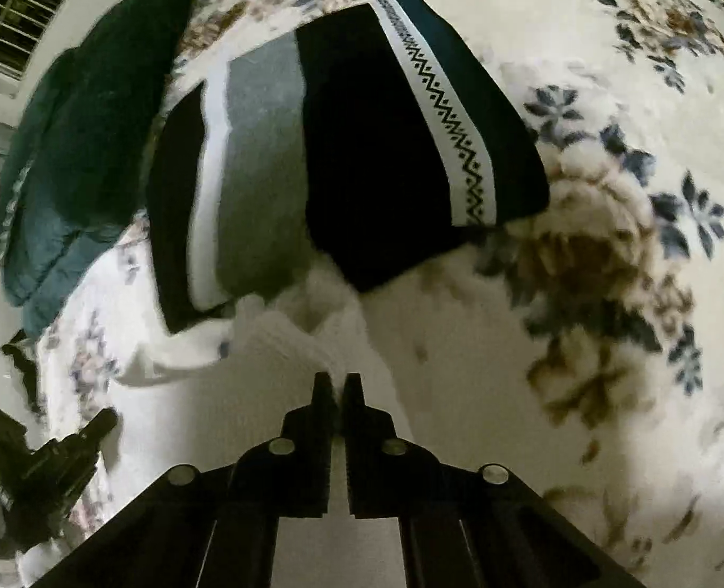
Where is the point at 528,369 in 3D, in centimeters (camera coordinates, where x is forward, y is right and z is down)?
(14.8, 8.7, 3.9)

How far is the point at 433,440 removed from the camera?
160 mm

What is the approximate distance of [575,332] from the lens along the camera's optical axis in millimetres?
140

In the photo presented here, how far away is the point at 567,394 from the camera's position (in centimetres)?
13.6

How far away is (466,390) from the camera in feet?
0.521

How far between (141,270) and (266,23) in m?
0.356

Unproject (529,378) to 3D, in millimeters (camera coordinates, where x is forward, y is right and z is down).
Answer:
(147, 88, 44)

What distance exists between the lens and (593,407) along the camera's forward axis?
0.422 ft

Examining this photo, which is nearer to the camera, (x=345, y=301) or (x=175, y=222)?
(x=345, y=301)

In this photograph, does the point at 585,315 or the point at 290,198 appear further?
the point at 290,198

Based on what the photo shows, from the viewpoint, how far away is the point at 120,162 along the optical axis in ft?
1.100

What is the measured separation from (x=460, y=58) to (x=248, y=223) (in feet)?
0.619

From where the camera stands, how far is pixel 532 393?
0.475 feet

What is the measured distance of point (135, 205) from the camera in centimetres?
36.0

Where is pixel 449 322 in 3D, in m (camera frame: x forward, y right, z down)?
(0.169, 0.048, 0.015)

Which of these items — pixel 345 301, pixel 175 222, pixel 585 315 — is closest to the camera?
pixel 585 315

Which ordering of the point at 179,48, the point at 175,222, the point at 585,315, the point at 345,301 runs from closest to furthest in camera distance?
the point at 585,315 → the point at 345,301 → the point at 175,222 → the point at 179,48

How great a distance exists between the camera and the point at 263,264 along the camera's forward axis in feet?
0.644

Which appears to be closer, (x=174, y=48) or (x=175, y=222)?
(x=175, y=222)

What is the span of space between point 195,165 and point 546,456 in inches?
12.35

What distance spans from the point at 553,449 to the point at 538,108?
20.6 centimetres

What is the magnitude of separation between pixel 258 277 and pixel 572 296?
188 millimetres

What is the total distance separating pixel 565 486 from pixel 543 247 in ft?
0.439
